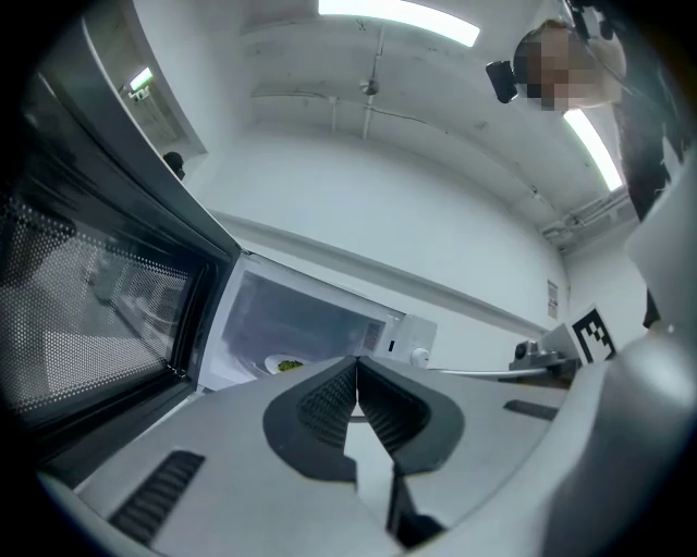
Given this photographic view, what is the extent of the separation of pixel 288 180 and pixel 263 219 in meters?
0.513

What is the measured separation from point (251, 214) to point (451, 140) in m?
2.364

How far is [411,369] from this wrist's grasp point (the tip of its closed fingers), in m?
0.037

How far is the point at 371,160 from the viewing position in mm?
1643

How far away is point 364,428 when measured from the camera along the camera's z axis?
0.263m

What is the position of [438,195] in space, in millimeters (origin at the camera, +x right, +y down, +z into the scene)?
(994, -932, 1605)

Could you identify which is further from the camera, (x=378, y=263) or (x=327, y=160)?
(x=327, y=160)

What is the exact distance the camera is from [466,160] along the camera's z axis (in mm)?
1533

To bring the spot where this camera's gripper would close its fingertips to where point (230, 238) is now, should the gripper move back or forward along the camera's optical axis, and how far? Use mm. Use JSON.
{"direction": "forward", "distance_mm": 66}

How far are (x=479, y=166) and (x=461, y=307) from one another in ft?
5.871

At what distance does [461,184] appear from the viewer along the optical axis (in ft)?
5.558

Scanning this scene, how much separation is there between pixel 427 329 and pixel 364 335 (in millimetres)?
145

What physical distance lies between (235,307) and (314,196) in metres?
1.413

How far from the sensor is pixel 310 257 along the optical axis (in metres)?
1.478

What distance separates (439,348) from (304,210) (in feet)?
5.944

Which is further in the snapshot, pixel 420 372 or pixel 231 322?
pixel 231 322

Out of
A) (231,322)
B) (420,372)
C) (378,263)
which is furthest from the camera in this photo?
(378,263)

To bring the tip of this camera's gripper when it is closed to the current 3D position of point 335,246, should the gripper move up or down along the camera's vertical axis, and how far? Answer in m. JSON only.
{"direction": "up", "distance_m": 0.324}

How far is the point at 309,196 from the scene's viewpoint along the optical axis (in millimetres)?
1478

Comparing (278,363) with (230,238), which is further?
(278,363)

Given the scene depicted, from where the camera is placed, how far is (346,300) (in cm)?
29.5

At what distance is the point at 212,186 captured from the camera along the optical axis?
56.85 inches

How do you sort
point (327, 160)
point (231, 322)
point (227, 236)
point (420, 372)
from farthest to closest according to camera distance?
point (327, 160) > point (231, 322) > point (227, 236) > point (420, 372)

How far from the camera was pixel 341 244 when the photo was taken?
1.394 meters

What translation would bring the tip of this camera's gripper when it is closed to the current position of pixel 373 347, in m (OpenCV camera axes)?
(0.041, 0.095, 0.222)

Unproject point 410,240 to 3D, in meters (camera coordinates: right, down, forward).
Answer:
(0.555, -0.342, 1.446)

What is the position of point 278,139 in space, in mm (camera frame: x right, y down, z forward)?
(-923, -1787, 1648)
